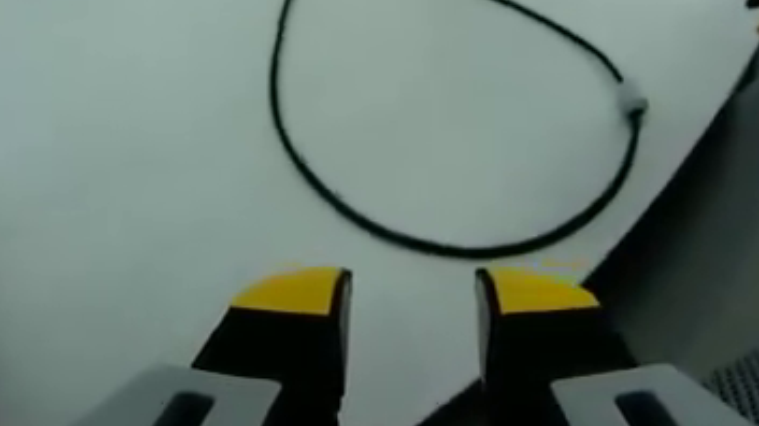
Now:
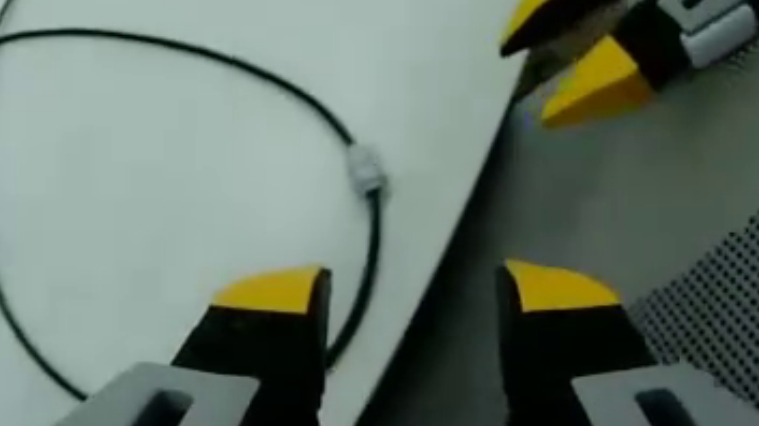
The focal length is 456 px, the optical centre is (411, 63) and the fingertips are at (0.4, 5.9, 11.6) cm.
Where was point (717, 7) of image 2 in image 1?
out of view
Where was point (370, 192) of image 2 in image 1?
[634, 112]
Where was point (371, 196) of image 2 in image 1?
[633, 115]
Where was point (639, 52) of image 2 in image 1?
out of view
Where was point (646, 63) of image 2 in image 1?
out of view
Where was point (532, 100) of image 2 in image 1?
[750, 88]
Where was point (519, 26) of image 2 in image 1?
out of view
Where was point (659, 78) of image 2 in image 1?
out of view
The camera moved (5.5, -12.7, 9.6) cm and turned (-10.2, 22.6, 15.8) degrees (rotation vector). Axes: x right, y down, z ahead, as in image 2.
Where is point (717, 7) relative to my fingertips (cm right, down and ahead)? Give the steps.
Same point in image 1: out of view, so can't triangulate
Depth ~ 13.6 cm
Right of the camera ~ 10.9 cm
Down from the camera ~ -2.0 cm
Offset = (right, down, depth) - fingertips = (10.9, -2.0, 13.6) - (0.4, 5.9, 11.6) = (10.5, -7.9, 2.0) cm
Would closing now pinch that exact spot? no
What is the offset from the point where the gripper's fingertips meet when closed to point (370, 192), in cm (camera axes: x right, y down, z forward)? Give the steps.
Same point in image 1: (634, 112)
Lens distortion: noticeable, but triangulation still works here
Corrected for the turn = (634, 112) rotated by (10.2, -22.6, -15.8) degrees = (434, -3)
Parallax in y = -3 - 192 = -195 px
Pixels from centre = -3 - 63 = -66 px
Depth = (focal length * move down - pixels from centre * move ahead) / parallax = (456 * (-12.7) - (-66) * 9.6) / (-195) = (-5791.2 - (-633.6)) / (-195) = -5157.6 / (-195) = 26.4 cm
Right of the camera ~ -2.5 cm
Down from the camera ~ 7.8 cm
Offset = (right, down, depth) - fingertips = (-2.5, 7.8, 26.4) - (0.4, 5.9, 11.6) = (-2.9, 1.9, 14.8) cm
Would closing now pinch that exact spot? no
